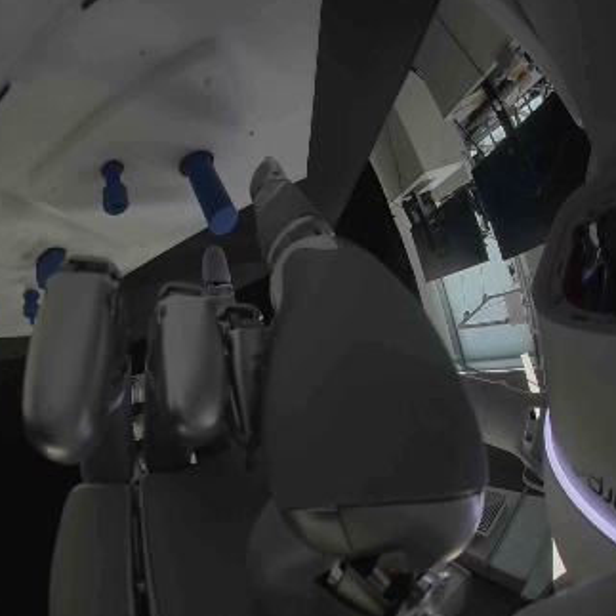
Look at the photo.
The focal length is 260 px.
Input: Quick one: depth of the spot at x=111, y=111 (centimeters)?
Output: The depth is 7.4 centimeters.
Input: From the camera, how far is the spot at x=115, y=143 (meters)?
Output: Roughly 0.088 meters.
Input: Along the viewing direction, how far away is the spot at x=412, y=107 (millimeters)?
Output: Roughly 1253 millimeters from the viewpoint.
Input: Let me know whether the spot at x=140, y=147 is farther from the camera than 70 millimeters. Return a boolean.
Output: True
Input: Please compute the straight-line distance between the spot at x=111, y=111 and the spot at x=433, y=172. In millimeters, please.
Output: approx 1606 millimeters
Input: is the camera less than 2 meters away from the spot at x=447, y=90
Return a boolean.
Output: True
